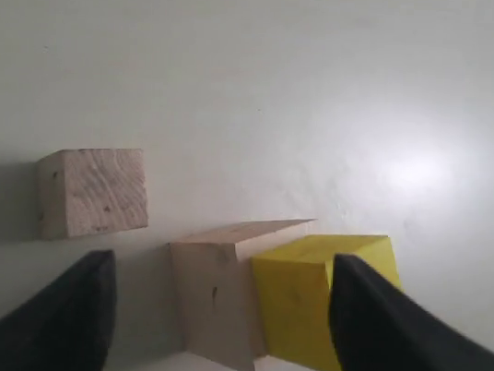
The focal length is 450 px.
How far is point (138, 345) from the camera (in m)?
0.32
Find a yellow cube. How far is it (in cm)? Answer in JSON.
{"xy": [294, 277], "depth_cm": 25.3}
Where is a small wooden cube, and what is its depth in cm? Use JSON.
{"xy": [91, 189], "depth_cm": 25.9}
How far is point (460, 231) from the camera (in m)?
0.61
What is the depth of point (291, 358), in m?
0.27
